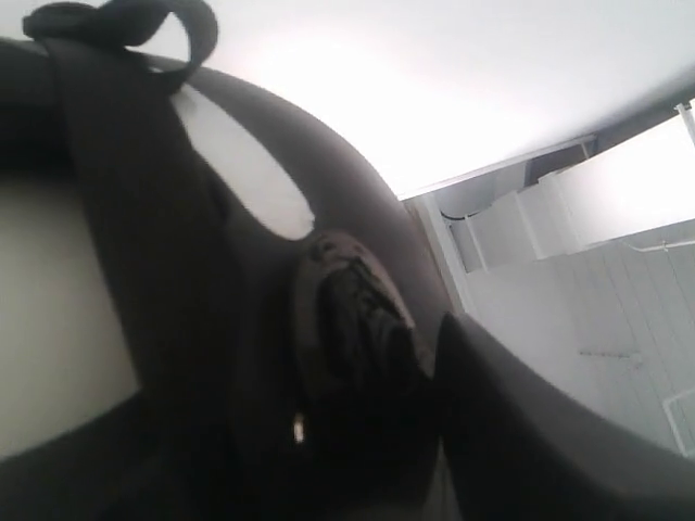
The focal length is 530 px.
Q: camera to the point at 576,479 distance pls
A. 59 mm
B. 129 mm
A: A
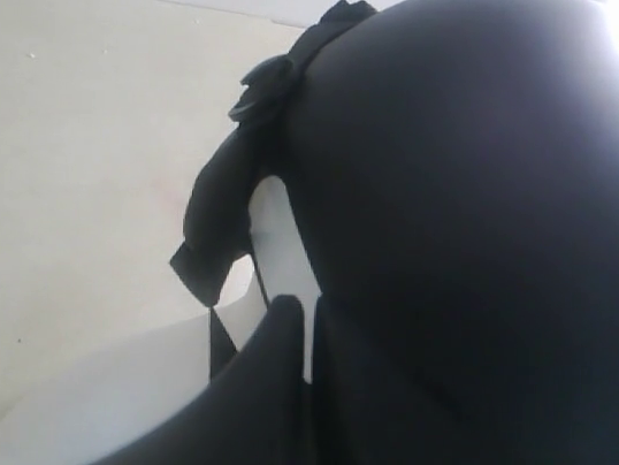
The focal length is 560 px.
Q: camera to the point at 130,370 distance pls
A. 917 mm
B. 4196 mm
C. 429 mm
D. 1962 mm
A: C
